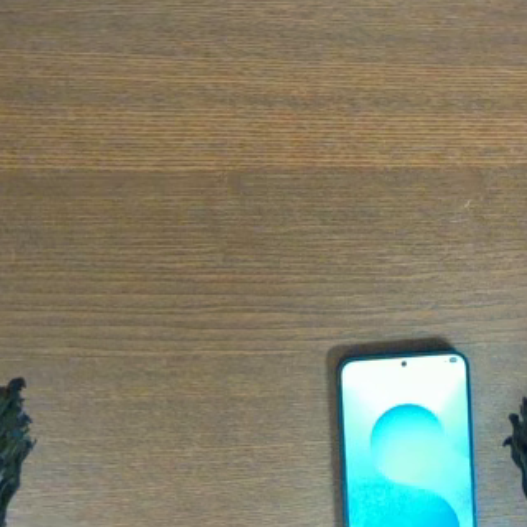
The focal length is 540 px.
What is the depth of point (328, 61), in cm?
31.1
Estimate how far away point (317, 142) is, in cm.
30.9
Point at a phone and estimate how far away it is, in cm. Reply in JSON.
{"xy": [405, 438], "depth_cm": 30.0}
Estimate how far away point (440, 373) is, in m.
0.301
